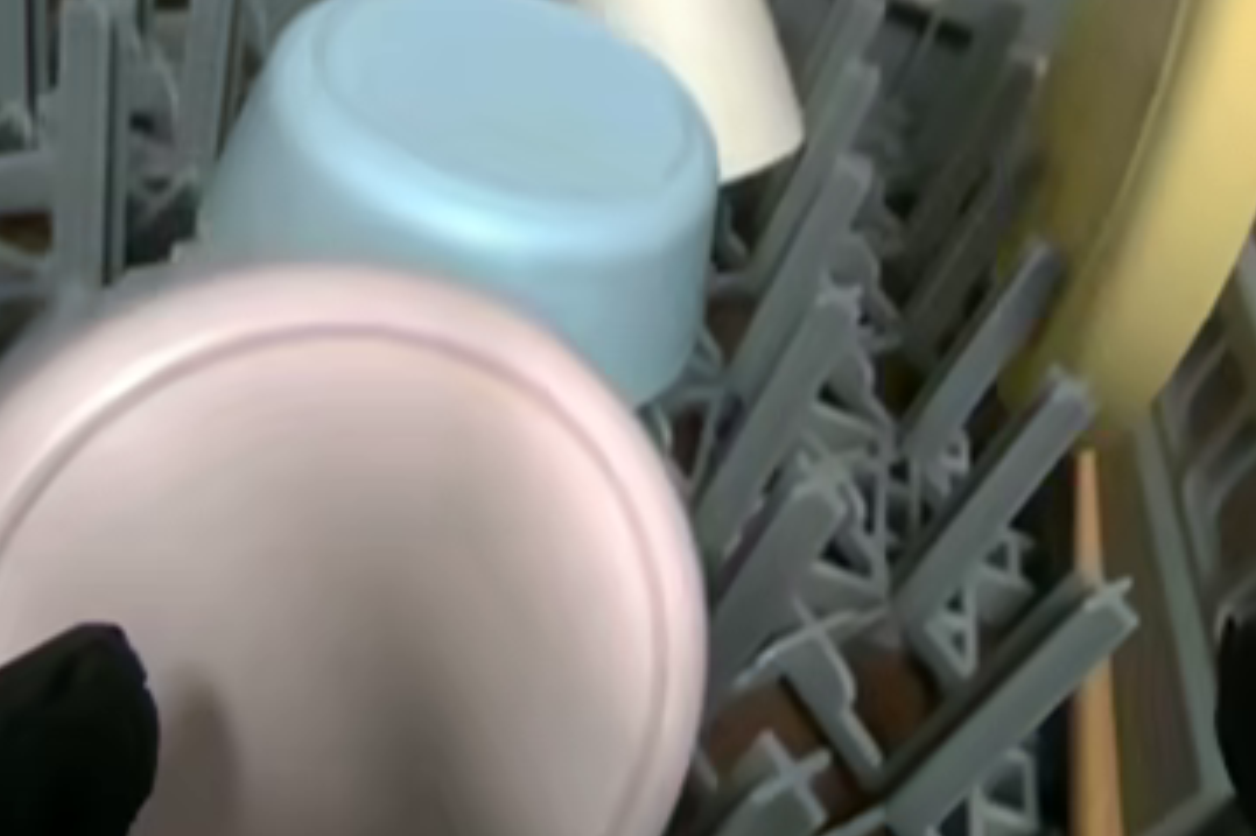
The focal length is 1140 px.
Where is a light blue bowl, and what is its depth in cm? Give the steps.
Position in the image: (470, 141)
Opposite edges: (258, 84), (707, 240)
Size in the image = √((707 - 258)² + (240 - 84)²) = 475 px
True size ≈ 9.7 cm
Depth = focal length · true size / size in the image = 1140 · 9.7 / 475 = 23.3 cm
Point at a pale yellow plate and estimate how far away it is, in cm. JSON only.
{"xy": [1194, 26], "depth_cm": 23.4}
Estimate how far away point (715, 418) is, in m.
0.307
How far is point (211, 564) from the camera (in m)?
0.128
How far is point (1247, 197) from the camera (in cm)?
23.0
